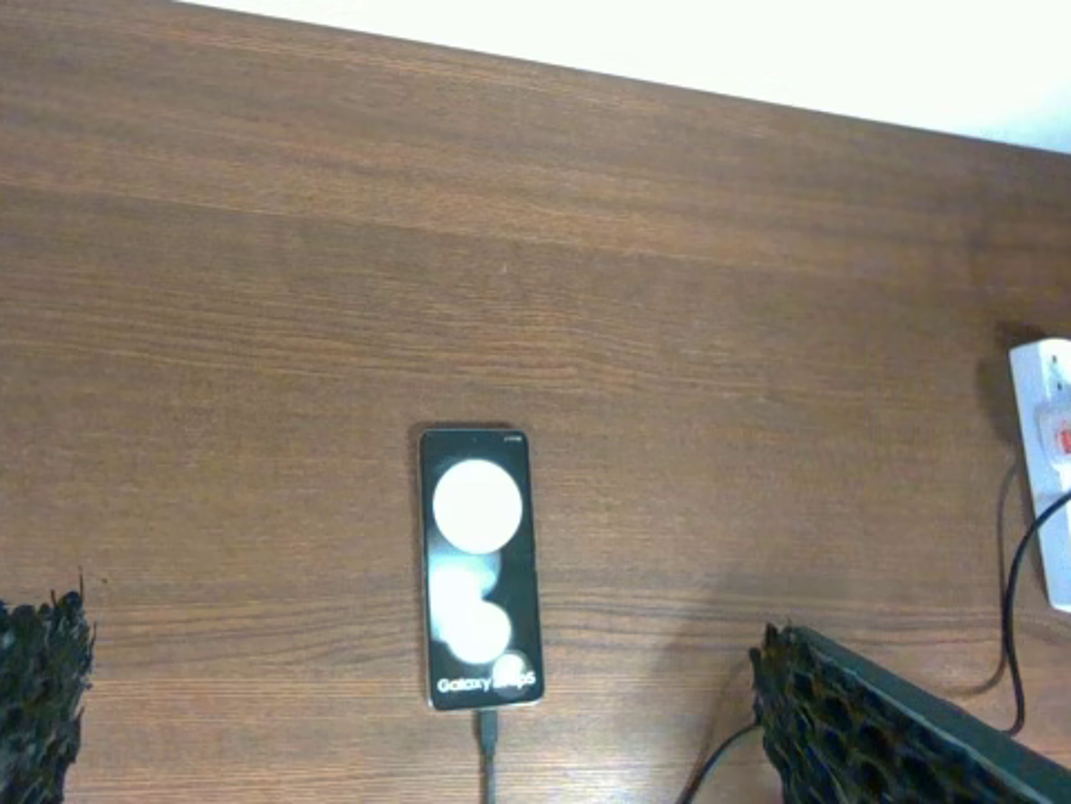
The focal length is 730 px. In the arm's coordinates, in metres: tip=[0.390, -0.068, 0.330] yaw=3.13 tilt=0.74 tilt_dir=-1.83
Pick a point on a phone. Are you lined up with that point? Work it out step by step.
Phone: pixel (476, 501)
Going straight down, the gripper lands at: (301, 607)
Error right in the image ≈ 0.103 m
Error up in the image ≈ 0.064 m
Image right, in the arm's axes = (cos(yaw), sin(yaw)) = (cos(3.13), sin(3.13)) = (-1.000, 0.012)
Image up, in the arm's axes = (-sin(yaw), cos(yaw)) = (-0.012, -1.000)
Move = error right × image right + error up × image up = 0.103 × (-1.000, 0.012) + 0.064 × (-0.012, -1.000) = (-0.104, -0.063) m
Goal = tip + move = (0.390, -0.068) + (-0.104, -0.063) = (0.286, -0.131) m
Distance to move = √((-0.104)² + (-0.063)²) = 0.122 m
Lined up (within 0.02 m)? 0.122 ≥ 0.02, so no
